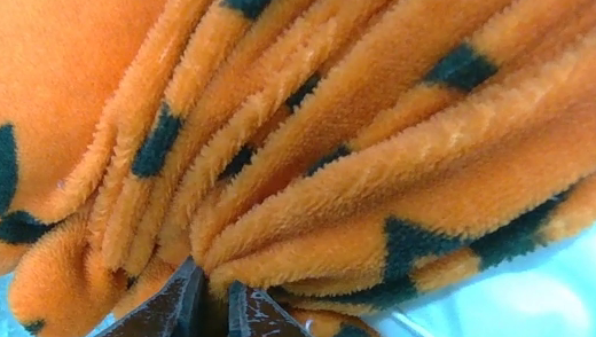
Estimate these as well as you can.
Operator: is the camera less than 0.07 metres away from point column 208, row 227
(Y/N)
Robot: N
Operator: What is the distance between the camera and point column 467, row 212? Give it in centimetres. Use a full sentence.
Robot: From where the picture was taken, point column 467, row 212 is about 11.7 centimetres away.
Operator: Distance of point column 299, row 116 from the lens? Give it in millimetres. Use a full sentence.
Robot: The z-distance from the camera to point column 299, row 116 is 124 millimetres.
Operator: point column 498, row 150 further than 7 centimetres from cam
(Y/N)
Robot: Y
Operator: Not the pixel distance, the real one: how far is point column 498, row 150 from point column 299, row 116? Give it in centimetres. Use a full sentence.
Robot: The estimated distance from point column 299, row 116 to point column 498, row 150 is 4.6 centimetres.
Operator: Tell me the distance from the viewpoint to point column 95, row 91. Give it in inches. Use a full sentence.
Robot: Seen from the camera, point column 95, row 91 lies at a depth of 4.9 inches.
